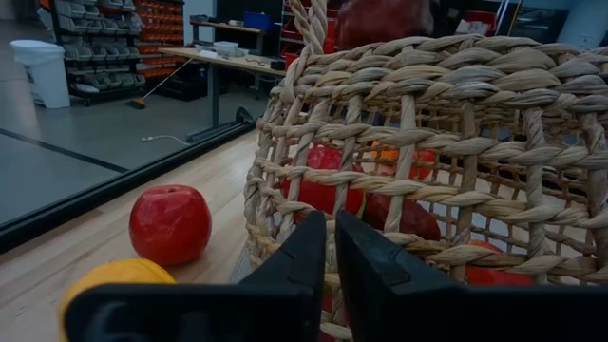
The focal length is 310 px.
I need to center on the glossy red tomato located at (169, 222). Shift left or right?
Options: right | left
left
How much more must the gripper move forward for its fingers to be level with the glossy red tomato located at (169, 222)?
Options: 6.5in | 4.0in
6.5in
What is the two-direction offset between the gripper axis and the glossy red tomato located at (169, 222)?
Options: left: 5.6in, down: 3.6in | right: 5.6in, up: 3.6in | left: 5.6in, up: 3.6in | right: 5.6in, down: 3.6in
left: 5.6in, down: 3.6in
